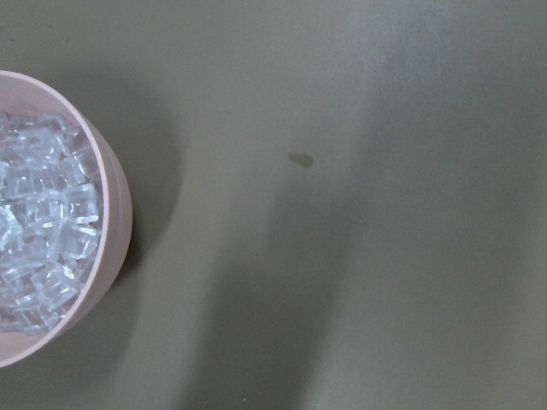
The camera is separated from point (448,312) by 30.0 cm.
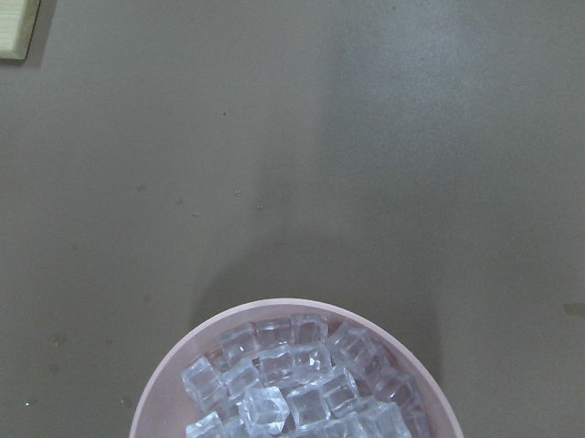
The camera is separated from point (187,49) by 40.2 cm.
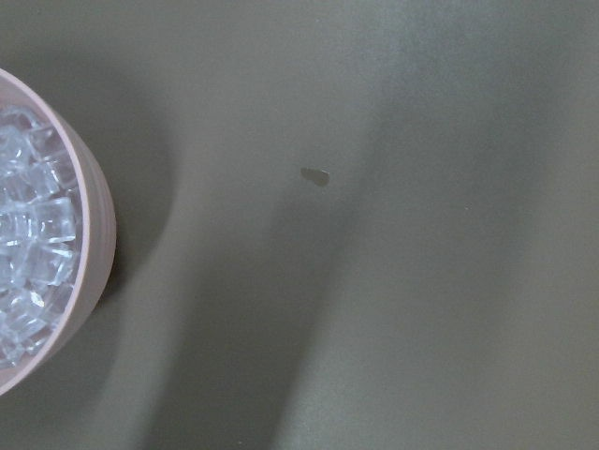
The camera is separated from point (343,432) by 30.5 cm.
